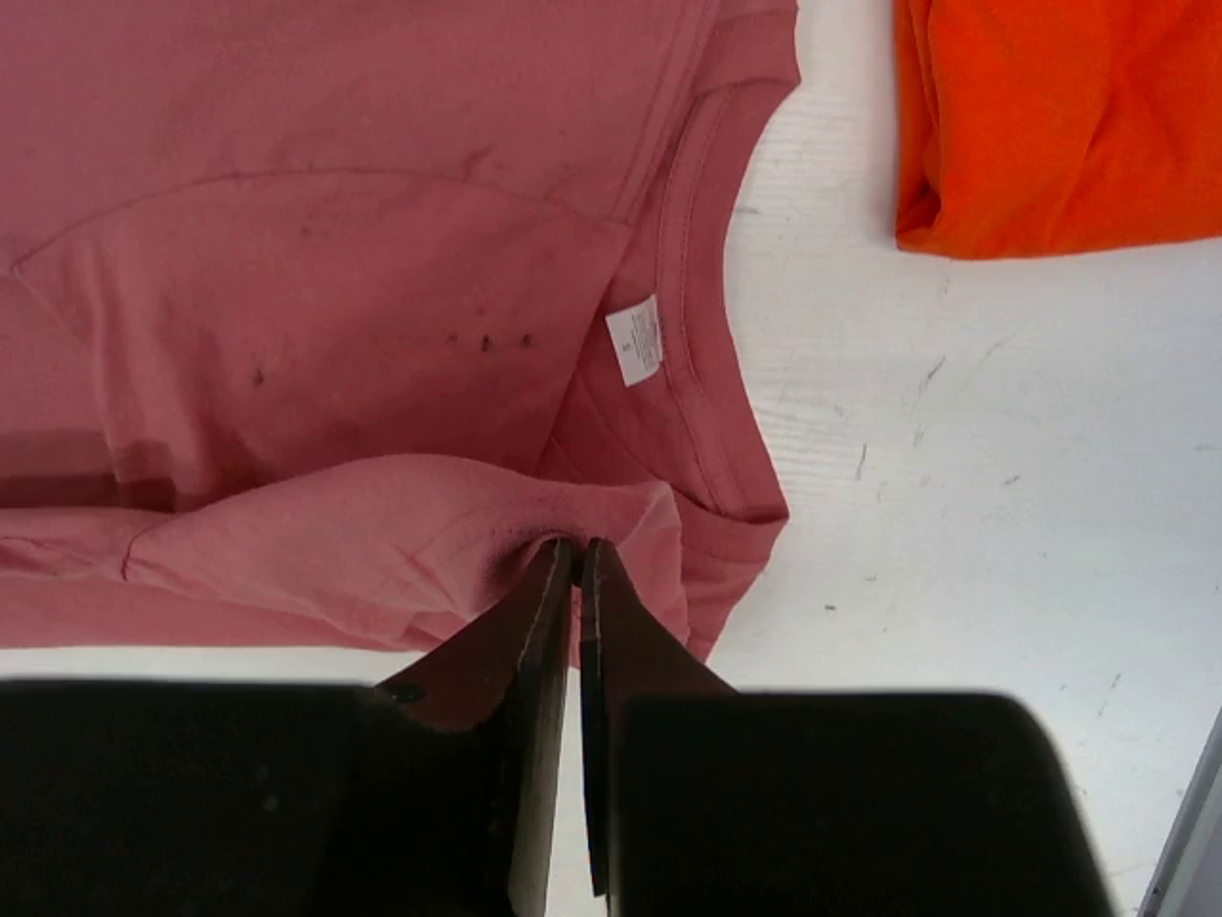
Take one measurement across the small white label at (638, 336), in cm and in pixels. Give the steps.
Actual size ≈ 2.6 cm
Edge pixels: (630, 308), (650, 376)
Size in the image = √((650 − 630)² + (376 − 308)²) = 71 px
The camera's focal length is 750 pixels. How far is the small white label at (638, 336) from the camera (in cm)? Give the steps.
Depth = focal length × actual size ÷ size in the image = 750 × 2.6 ÷ 71 = 27.5 cm
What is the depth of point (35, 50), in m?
0.25
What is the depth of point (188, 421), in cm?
28.9
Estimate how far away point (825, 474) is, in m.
0.31
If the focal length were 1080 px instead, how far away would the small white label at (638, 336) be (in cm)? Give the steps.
Depth = focal length × actual size ÷ size in the image = 1080 × 2.6 ÷ 71 = 39.5 cm
